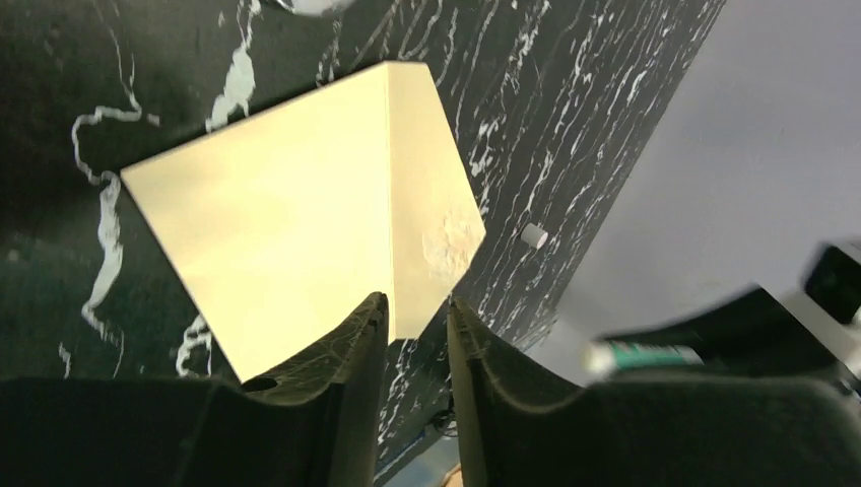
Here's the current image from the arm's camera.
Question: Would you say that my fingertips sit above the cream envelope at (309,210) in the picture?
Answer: No

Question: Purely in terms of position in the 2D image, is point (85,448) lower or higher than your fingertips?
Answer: Lower

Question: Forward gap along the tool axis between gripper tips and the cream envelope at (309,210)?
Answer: Approximately 5.9 centimeters

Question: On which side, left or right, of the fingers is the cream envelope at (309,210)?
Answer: Left

